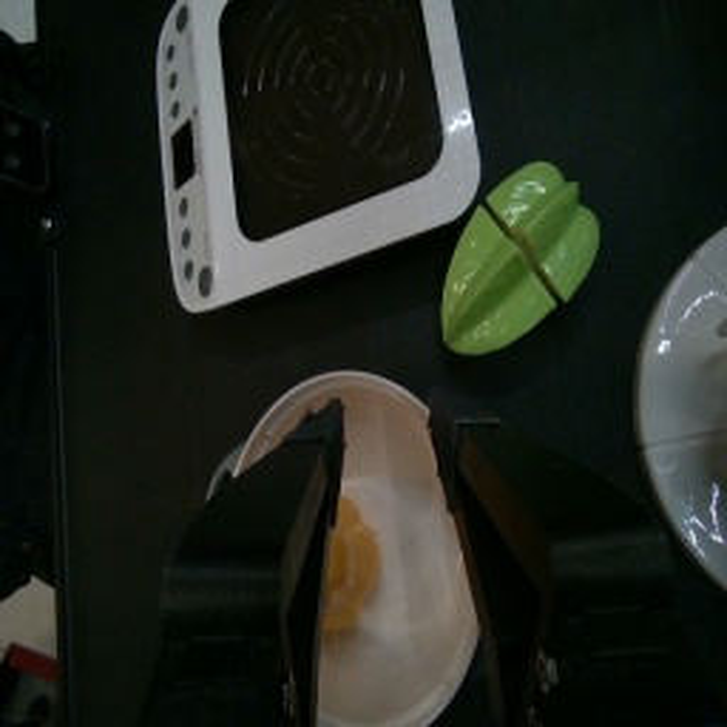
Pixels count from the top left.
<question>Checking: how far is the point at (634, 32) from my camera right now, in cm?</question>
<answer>22.4</answer>
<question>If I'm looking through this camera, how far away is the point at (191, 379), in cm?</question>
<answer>28.0</answer>
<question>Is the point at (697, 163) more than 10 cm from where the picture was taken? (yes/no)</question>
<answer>Yes</answer>
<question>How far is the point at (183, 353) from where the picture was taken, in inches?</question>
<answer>11.2</answer>
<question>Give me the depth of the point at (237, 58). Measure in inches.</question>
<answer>10.8</answer>
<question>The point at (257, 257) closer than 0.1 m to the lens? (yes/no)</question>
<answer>No</answer>
